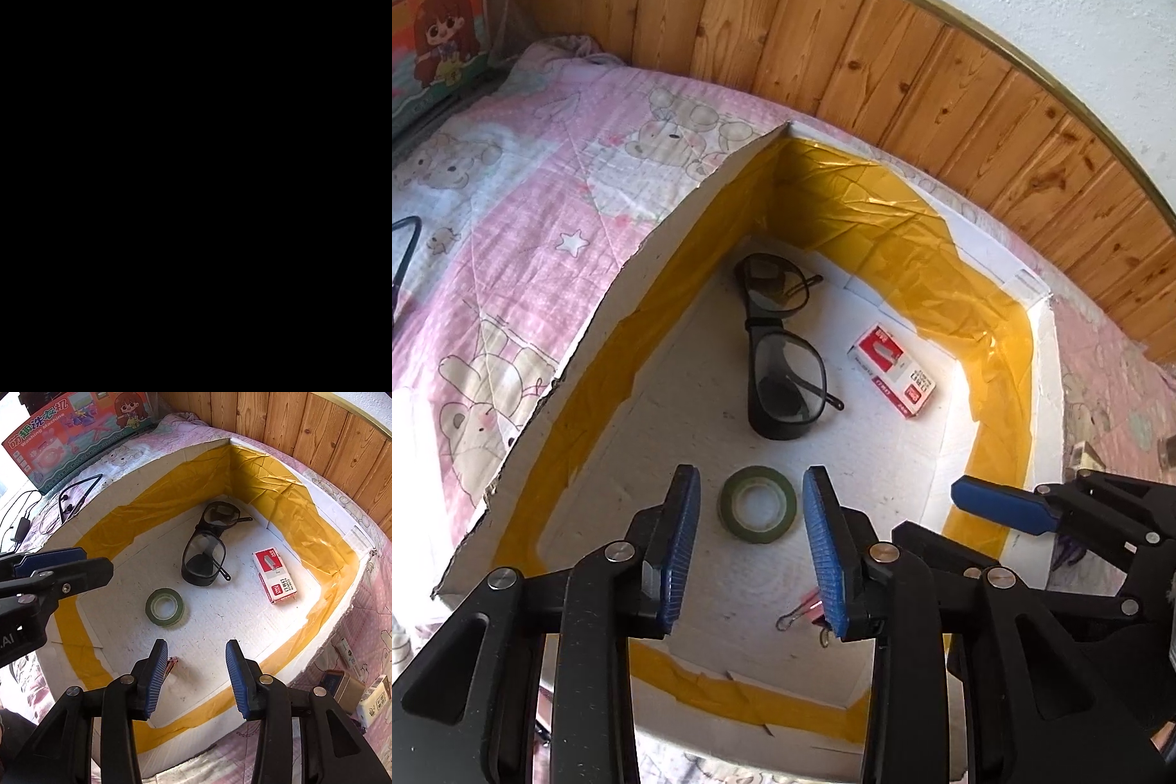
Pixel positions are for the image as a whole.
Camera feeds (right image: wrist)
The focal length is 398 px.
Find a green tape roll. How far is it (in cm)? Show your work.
Pixel: (758, 513)
Endpoints: (757, 465), (757, 544)
Apparent size = 544 - 465 = 79 px
Actual size ≈ 4.8 cm
Distance from the camera = focal length * actual size / apparent size = 398 * 4.8 / 79 = 24.2 cm
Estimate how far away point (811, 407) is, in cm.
26.5
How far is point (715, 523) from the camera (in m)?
0.23
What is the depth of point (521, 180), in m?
0.30
